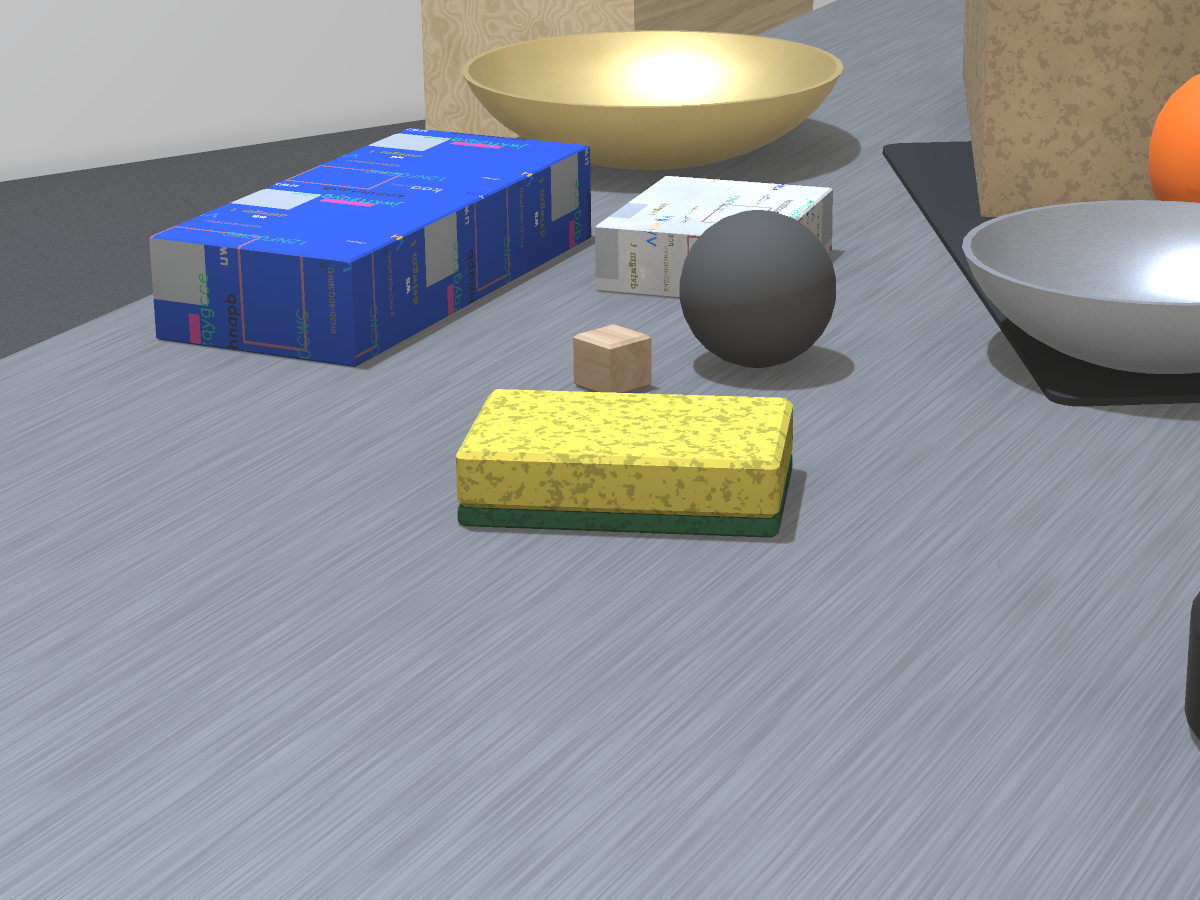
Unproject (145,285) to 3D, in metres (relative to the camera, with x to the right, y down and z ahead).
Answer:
(-0.637, -0.230, 3.825)

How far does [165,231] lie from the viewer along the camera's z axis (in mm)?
1027

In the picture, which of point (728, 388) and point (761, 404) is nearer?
point (761, 404)

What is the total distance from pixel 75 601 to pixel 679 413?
20.1cm

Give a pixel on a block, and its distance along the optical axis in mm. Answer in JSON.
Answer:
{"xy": [612, 360], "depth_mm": 957}

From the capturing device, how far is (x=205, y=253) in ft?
3.322

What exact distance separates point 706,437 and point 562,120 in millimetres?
420

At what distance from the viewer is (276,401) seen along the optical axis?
963 millimetres

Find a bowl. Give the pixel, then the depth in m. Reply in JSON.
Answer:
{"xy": [654, 82], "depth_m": 1.380}

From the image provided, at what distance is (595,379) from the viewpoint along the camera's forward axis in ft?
3.164

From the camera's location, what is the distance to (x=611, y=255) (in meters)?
1.081

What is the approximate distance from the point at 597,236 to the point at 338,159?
4.92 inches

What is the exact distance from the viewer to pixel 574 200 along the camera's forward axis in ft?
3.758

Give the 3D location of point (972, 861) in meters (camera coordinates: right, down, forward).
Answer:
(0.087, 0.096, 0.636)

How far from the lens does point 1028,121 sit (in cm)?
116.4

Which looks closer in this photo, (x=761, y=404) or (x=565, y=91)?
(x=761, y=404)

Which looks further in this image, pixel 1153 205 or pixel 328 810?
pixel 1153 205

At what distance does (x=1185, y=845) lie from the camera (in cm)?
64.2

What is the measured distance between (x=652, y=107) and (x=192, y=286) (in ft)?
0.924
